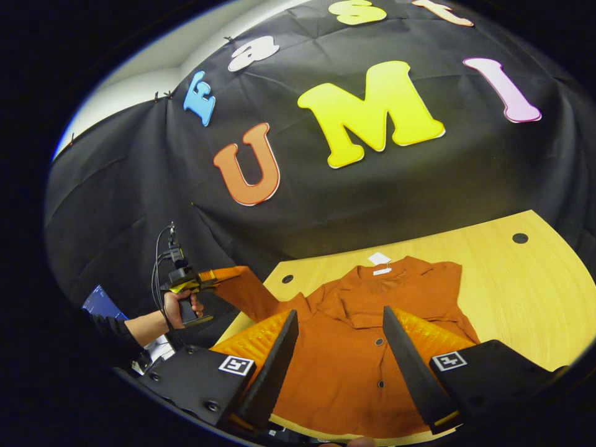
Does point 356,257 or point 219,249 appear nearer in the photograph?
point 356,257

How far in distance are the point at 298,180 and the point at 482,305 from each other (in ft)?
2.149

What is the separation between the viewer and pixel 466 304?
261 millimetres

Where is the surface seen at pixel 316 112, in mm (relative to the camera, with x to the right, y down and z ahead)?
(38, -390, 528)

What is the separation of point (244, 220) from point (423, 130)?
756mm

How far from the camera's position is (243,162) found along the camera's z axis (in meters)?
0.724

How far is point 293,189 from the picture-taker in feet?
2.227

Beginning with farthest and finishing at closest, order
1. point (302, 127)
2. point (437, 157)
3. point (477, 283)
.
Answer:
point (302, 127)
point (437, 157)
point (477, 283)

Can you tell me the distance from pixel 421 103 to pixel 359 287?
62.5cm

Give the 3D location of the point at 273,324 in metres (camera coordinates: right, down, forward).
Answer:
(-0.022, 0.083, 0.129)

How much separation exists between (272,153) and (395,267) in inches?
22.86

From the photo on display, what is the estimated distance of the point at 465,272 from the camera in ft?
1.101

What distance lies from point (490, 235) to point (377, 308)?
41.7 cm

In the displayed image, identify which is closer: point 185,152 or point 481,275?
point 481,275

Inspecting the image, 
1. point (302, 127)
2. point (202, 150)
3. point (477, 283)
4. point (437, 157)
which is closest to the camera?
point (477, 283)

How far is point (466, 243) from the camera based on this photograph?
1.361 ft

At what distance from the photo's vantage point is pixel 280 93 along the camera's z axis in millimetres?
550

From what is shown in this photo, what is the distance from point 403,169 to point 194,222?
0.973 meters

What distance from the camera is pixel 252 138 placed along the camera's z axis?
2.190 ft

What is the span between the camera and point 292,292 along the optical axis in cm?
64.8

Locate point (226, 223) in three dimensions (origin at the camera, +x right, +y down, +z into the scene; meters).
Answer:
(-0.345, 0.000, 0.907)

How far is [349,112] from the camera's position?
1.585 feet
